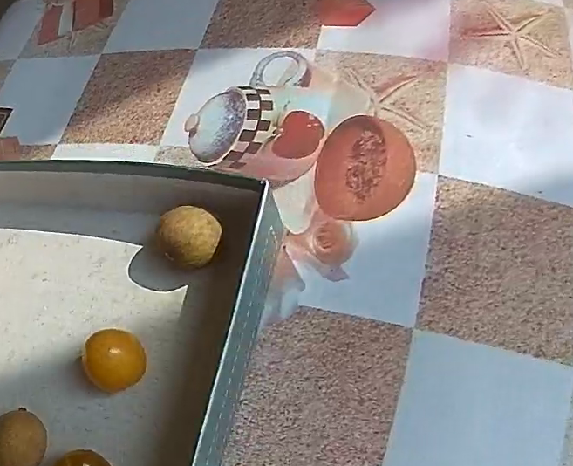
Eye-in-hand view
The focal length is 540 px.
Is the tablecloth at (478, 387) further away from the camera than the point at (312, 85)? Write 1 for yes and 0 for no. 0
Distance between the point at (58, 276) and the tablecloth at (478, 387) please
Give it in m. 0.181 m
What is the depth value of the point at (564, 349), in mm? 177 mm
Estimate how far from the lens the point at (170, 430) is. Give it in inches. 7.3 in
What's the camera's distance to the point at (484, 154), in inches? 8.6 in
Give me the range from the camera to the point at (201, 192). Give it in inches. 8.1 in
